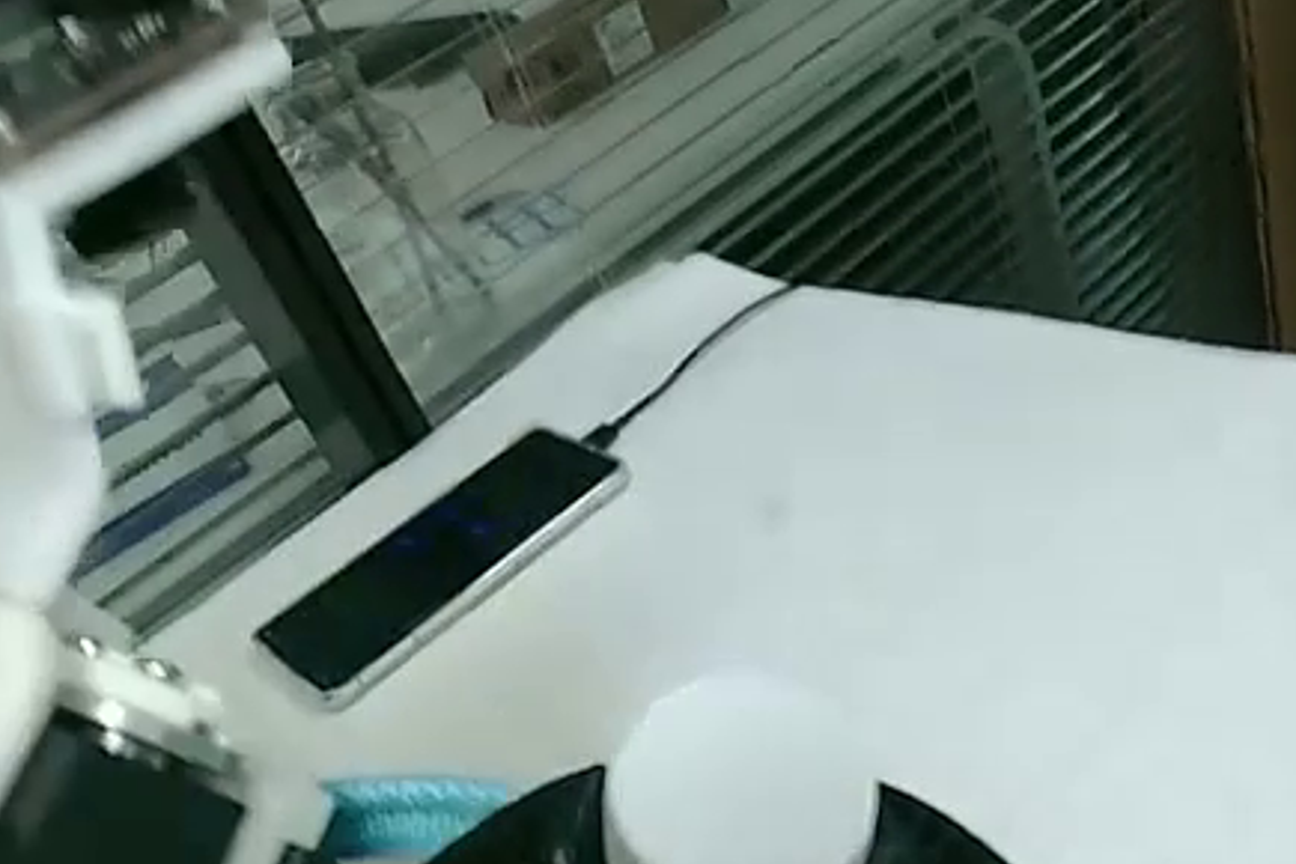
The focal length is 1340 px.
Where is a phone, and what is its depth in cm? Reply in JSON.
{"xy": [442, 567], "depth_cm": 56.6}
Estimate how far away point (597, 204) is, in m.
0.748
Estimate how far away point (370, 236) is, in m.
0.658
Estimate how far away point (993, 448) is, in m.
0.519
